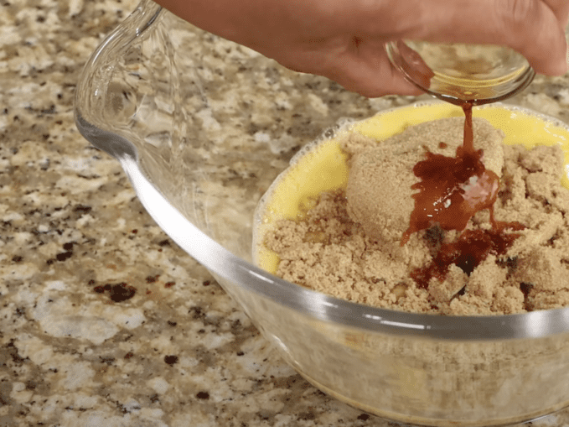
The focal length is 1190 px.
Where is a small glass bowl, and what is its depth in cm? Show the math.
Pixel: (461, 69)
Edges: (387, 55), (531, 81)
Apparent size = sqrt((531 - 387)^2 + (81 - 55)^2) = 146 px
Real size: about 5.8 cm
Depth = focal length * real size / apparent size = 1190 * 5.8 / 146 = 47.3 cm
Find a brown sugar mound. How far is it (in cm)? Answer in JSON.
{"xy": [383, 218], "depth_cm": 48.3}
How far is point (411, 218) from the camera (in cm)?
48.5
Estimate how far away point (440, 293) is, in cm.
46.1
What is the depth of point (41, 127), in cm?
54.2
